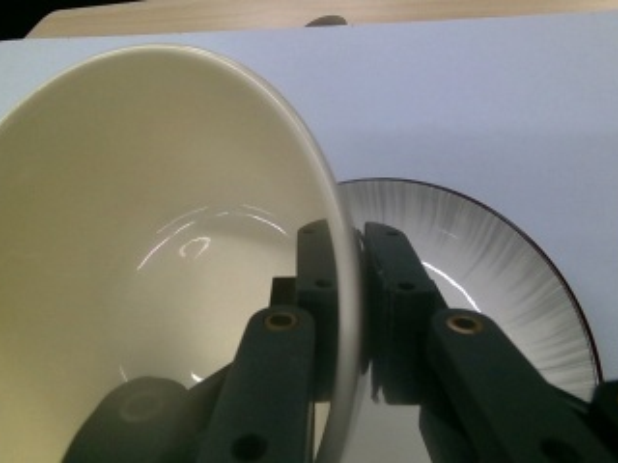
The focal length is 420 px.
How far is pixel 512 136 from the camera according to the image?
0.773 ft

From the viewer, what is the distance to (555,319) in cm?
16.0

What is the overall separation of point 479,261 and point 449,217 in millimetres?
25

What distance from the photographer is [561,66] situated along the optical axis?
0.815 ft

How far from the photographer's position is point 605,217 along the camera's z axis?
19.8 centimetres

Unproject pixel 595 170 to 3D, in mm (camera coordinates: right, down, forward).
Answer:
(145, -31, 210)

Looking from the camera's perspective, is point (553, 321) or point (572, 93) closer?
point (553, 321)

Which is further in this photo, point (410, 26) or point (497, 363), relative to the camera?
point (410, 26)

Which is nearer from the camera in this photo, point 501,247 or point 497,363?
point 497,363

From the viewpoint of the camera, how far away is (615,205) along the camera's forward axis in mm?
199

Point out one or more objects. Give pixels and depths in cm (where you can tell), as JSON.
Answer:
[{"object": "streaked plate", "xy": [491, 261], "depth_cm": 18.5}, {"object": "bowl", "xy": [95, 251]}]

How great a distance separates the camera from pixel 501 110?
9.73 inches

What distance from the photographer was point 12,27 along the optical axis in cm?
76.1

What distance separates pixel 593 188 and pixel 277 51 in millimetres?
261

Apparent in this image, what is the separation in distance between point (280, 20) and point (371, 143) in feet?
0.763

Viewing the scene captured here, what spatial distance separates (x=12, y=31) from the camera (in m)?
0.761

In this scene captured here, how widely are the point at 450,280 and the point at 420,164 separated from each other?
80 mm

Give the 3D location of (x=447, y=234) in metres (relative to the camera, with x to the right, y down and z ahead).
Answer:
(0.066, 0.001, 0.200)
